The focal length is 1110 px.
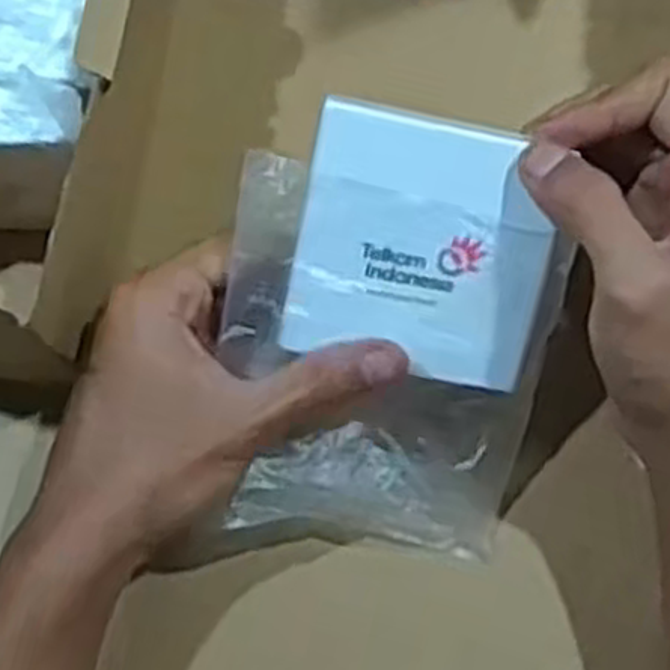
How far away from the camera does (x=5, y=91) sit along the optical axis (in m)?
0.375

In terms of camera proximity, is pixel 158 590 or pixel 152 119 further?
pixel 152 119

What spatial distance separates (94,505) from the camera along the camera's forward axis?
0.359 m

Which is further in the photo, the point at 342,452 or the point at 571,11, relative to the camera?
the point at 571,11

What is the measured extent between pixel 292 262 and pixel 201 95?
0.133 metres

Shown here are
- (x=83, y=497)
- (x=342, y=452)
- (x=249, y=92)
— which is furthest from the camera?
(x=249, y=92)

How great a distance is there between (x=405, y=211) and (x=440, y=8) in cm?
15.7

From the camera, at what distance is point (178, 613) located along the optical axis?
0.418m

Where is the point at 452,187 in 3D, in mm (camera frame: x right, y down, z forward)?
(39, -48, 366)

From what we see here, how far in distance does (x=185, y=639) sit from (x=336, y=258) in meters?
0.157

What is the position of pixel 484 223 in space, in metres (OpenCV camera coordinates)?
(0.050, -0.037, 0.369)

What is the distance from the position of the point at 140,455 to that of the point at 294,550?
0.308ft

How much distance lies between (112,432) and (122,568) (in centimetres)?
4.5

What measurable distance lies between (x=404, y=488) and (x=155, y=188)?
0.549ft

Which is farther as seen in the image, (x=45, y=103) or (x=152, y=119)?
(x=152, y=119)

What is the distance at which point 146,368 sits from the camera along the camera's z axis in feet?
1.201

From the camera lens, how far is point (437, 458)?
0.412 m

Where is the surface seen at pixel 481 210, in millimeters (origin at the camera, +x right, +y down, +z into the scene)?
(48, -41, 367)

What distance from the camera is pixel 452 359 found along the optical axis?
383 millimetres

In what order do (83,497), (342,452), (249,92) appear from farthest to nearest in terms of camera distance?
(249,92) > (342,452) > (83,497)

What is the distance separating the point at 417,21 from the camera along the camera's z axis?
485 millimetres

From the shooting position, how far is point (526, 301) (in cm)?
37.7

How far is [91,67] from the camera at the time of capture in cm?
37.4
